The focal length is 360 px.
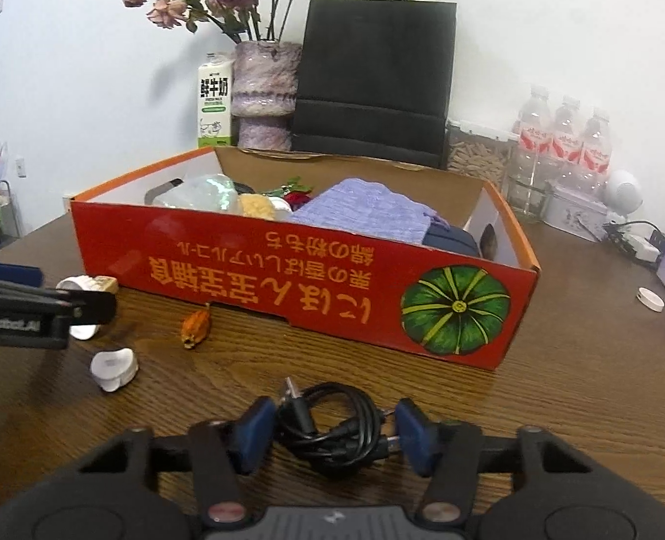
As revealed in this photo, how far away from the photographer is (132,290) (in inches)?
9.88

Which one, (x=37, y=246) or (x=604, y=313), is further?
(x=37, y=246)

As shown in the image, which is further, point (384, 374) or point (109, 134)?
point (109, 134)

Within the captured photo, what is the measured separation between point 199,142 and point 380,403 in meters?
0.68

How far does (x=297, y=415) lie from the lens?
0.13 metres

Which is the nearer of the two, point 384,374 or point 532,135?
point 384,374

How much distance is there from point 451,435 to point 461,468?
24 mm

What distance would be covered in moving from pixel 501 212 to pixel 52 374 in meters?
0.34

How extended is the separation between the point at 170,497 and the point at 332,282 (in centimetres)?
13.5

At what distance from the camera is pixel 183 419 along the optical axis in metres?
0.15

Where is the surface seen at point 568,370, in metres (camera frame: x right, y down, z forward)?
(0.161, 0.063, 0.203)

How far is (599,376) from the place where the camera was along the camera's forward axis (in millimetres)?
198

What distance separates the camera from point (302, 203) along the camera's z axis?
36.3 centimetres

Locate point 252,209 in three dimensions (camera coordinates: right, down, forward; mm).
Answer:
(-61, -48, 275)

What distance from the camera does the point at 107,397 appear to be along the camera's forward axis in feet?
0.53

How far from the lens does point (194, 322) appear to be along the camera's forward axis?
0.21 m

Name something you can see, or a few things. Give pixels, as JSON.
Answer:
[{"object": "coiled black cable", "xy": [335, 426]}]

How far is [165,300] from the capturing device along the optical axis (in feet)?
0.79
